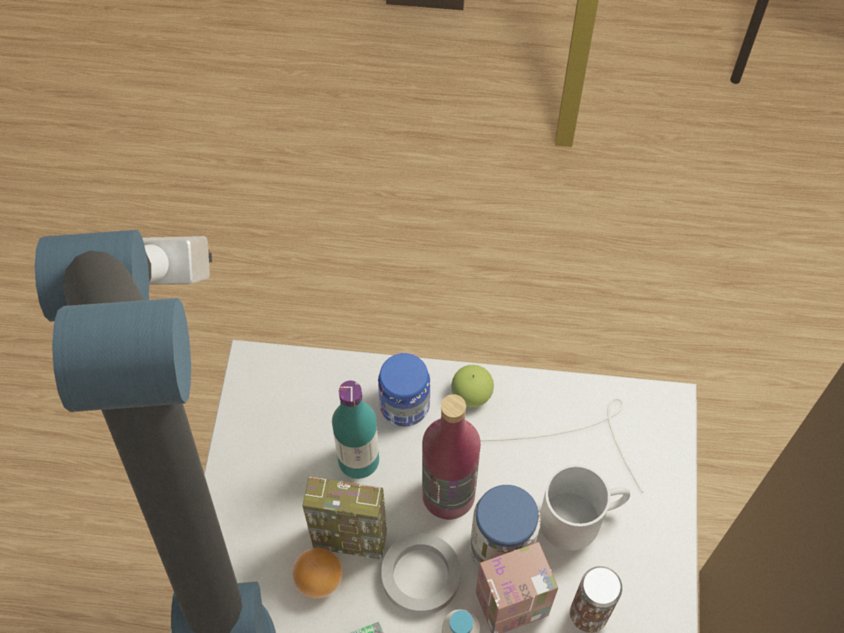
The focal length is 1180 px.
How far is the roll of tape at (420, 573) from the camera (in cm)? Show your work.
True size ≈ 11.1 cm
Endpoints: (420, 533), (420, 615)
Size in pixels = 615 − 533 = 82 px
Depth = focal length × true size ÷ size in pixels = 1180 × 11.1 ÷ 82 = 159.7 cm
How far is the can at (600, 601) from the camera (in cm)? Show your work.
True size ≈ 5.1 cm
Endpoints: (577, 590), (614, 608)
Size in pixels = √((614 − 577)² + (608 − 590)²) = 41 px
Depth = focal length × true size ÷ size in pixels = 1180 × 5.1 ÷ 41 = 146.8 cm
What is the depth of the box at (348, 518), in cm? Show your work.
True size ≈ 11.0 cm
Endpoints: (304, 511), (385, 524)
Size in pixels = √((385 − 304)² + (524 − 511)²) = 82 px
Depth = focal length × true size ÷ size in pixels = 1180 × 11.0 ÷ 82 = 158.3 cm
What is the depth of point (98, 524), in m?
2.619
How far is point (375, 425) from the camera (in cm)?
158.6
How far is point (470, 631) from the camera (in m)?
1.504
